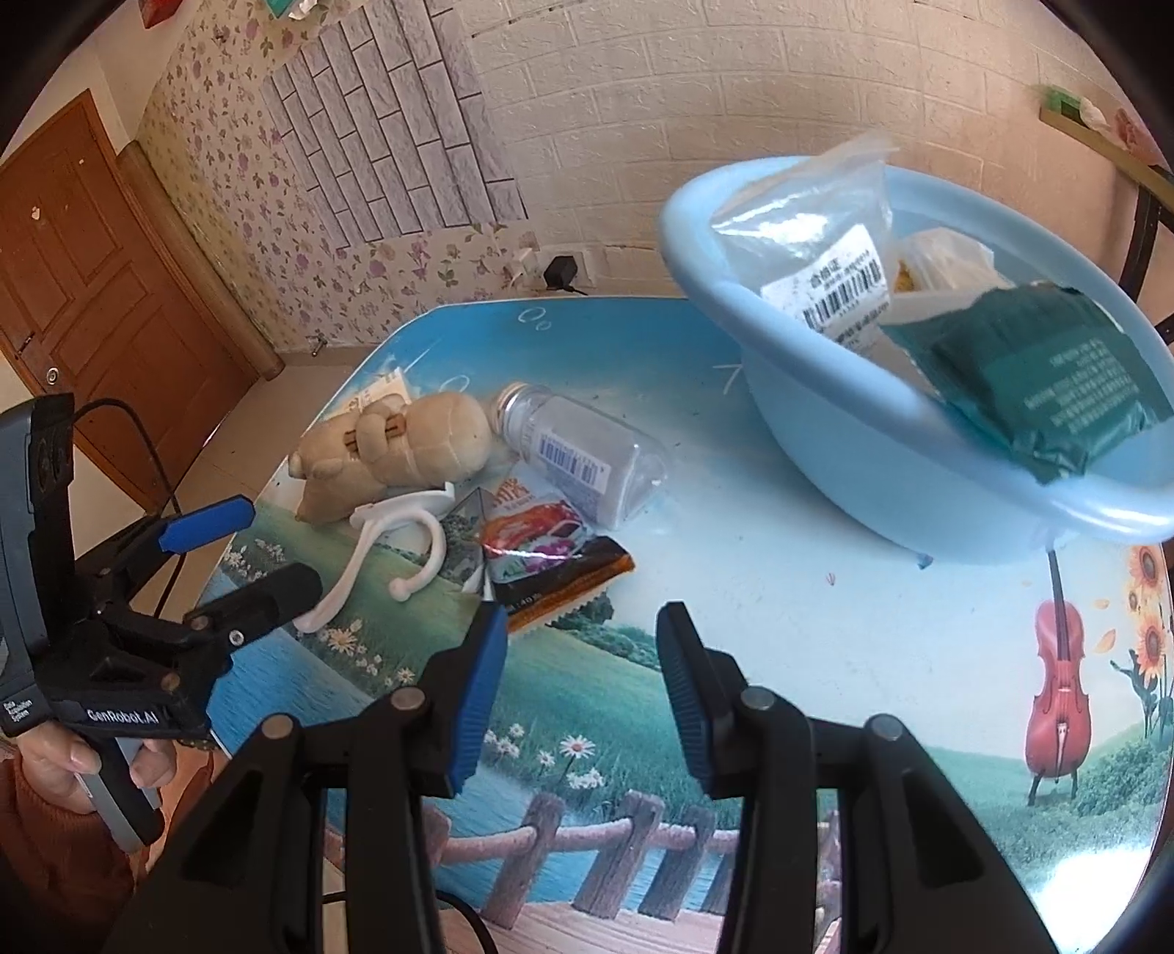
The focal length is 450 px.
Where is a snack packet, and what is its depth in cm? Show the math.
Location: (548, 561)
Edges: (485, 517), (582, 604)
Size in the image = √((582 - 485)² + (604 - 517)²) = 130 px
Actual size ≈ 4.6 cm
Distance = focal length · actual size / size in the image = 450 · 4.6 / 130 = 15.9 cm
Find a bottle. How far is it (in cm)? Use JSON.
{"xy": [601, 461], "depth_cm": 16.1}
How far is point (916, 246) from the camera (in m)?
0.122
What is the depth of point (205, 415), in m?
1.557
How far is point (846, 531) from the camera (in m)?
0.154
